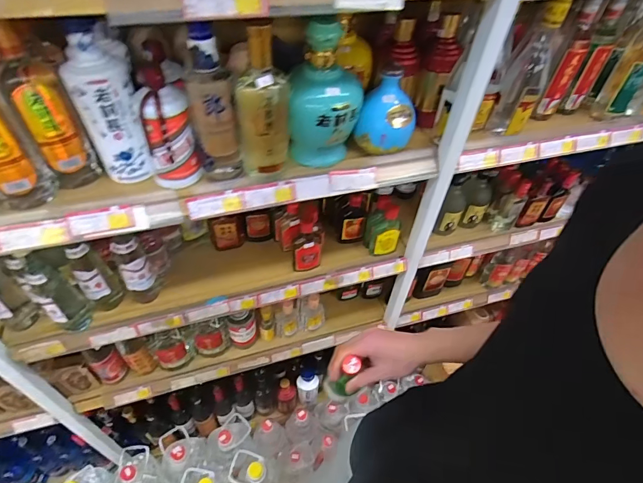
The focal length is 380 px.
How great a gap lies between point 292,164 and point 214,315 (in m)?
0.39

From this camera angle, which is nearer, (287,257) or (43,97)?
(43,97)

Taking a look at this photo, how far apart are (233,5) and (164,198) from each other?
0.31 meters

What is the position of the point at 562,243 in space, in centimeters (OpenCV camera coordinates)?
(22.6, 0.2, 36.1)

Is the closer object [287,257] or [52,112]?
[52,112]

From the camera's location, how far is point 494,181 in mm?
975

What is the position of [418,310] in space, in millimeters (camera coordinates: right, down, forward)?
(310, 222, 1223)

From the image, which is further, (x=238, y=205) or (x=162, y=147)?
(x=238, y=205)

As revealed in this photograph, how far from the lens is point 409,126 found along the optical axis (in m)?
0.68

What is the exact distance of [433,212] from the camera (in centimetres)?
86.2

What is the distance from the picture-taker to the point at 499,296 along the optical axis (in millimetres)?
1293

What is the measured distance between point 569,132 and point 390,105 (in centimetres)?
48.1

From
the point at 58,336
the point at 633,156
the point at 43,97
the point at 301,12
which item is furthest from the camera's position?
the point at 58,336

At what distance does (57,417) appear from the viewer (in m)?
0.93

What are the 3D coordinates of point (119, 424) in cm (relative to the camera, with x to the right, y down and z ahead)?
(-66.2, 60.0, 124.0)

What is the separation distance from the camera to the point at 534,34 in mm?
701

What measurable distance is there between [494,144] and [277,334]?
74.3cm

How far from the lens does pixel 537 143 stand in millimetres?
816

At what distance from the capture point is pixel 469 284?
1281mm

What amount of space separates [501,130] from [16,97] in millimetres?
853

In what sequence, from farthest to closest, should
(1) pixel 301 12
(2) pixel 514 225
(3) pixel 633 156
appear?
(2) pixel 514 225 > (1) pixel 301 12 > (3) pixel 633 156

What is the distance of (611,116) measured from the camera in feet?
3.00

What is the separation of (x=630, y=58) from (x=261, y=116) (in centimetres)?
80.9
